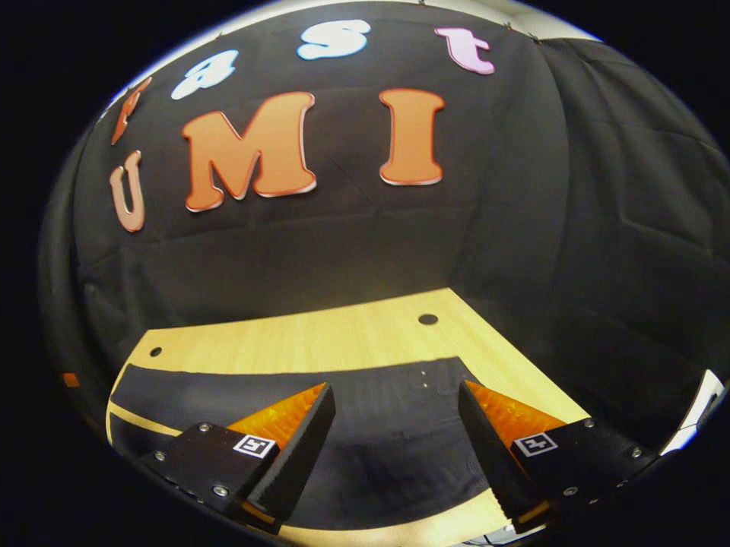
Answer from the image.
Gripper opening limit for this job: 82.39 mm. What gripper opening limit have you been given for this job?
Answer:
The gripper opening limit is 82.39 mm.
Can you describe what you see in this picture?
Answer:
A fisheye view shows two black and orange gripper fingers over a light wooden table with a dark mat, in front of a black curtain carrying colourful letters.
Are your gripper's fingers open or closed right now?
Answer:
Open, with nothing between them
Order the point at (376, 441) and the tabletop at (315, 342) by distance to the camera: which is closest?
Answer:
The point at (376, 441) is nearer the lens.
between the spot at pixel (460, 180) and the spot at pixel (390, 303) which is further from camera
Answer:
The spot at pixel (390, 303).
